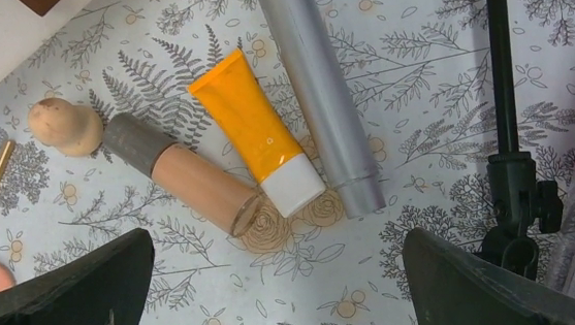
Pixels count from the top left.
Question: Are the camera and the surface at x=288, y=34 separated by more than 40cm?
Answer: no

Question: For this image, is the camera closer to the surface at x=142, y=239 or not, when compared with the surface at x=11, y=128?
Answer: yes

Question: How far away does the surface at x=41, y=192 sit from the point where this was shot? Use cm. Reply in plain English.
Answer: Along the camera's viewing axis, the surface at x=41, y=192 is 33.7cm out.

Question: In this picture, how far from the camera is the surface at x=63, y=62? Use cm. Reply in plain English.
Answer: From the lens, the surface at x=63, y=62 is about 35.1cm away.

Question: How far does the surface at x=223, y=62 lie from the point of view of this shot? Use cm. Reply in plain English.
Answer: The z-distance from the camera to the surface at x=223, y=62 is 31.6cm.

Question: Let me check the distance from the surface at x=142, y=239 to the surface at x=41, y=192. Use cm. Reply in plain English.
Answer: Straight-line distance, the surface at x=142, y=239 to the surface at x=41, y=192: 24.6cm.

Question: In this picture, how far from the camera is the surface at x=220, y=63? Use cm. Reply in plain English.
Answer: The distance between the camera and the surface at x=220, y=63 comes out to 31.6cm.

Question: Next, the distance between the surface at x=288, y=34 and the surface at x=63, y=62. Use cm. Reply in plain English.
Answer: From the surface at x=288, y=34 to the surface at x=63, y=62 it is 19.1cm.

